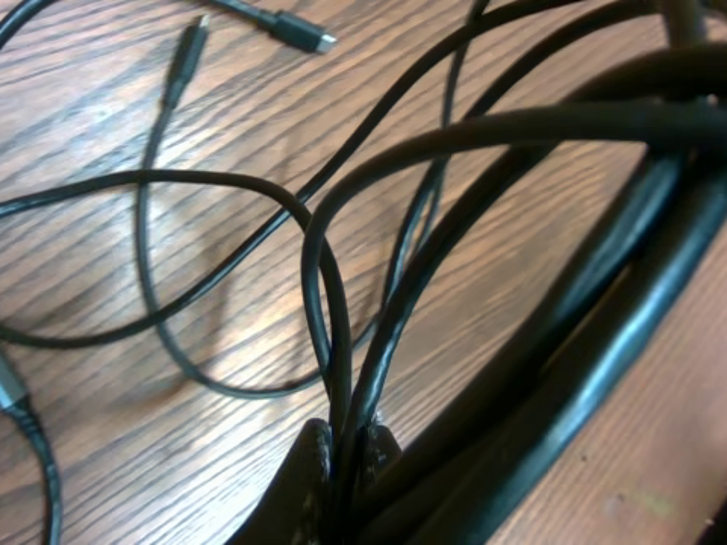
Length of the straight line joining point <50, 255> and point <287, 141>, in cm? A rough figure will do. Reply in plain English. Point <50, 255> and point <287, 141> are 11 cm apart.
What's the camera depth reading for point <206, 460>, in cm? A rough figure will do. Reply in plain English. The distance between the lens and point <206, 460> is 21 cm.
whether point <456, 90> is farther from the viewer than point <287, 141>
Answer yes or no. Yes.
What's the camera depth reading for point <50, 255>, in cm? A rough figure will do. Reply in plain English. The z-distance from the camera to point <50, 255> is 18 cm.
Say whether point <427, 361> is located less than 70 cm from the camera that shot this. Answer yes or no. Yes.
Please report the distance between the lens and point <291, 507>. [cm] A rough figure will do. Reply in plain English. The distance from the camera to point <291, 507> is 6 cm.
